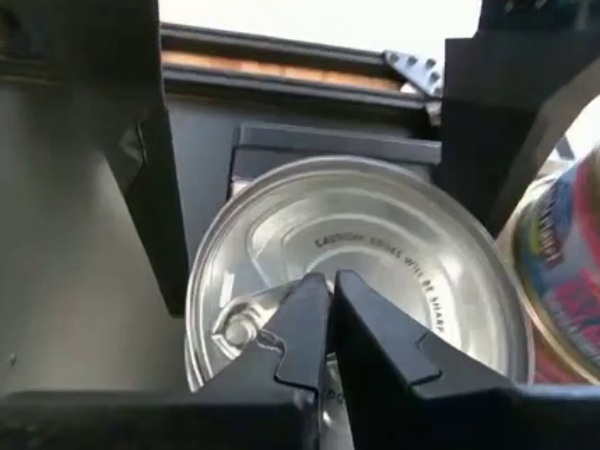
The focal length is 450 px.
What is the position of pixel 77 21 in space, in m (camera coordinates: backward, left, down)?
(-0.070, 0.035, -0.032)

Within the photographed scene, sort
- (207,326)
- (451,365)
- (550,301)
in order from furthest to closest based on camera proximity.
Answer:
1. (550,301)
2. (207,326)
3. (451,365)

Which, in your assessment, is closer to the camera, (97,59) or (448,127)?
(97,59)

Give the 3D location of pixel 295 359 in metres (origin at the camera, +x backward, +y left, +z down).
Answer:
(-0.065, 0.001, 0.019)

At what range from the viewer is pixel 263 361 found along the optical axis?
0.065 metres

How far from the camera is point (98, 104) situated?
8.0cm

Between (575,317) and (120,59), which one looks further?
(575,317)

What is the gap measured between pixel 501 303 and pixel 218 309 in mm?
76

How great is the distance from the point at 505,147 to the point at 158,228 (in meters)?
0.091

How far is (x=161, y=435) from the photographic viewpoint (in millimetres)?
34

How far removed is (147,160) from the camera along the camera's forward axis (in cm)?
8.6

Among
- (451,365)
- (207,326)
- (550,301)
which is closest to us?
(451,365)

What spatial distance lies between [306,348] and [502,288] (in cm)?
7.7

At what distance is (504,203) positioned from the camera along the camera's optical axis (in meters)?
0.125

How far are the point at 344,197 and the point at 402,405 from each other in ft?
0.233

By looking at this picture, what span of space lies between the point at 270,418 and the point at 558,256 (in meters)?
0.127

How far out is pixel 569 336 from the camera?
0.135m

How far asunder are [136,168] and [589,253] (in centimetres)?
11.8

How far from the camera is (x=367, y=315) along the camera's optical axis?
3.20 inches

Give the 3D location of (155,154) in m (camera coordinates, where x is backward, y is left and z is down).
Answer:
(-0.086, 0.027, -0.013)

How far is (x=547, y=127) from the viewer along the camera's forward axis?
0.375 ft

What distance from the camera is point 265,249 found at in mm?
118

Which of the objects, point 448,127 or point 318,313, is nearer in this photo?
point 318,313
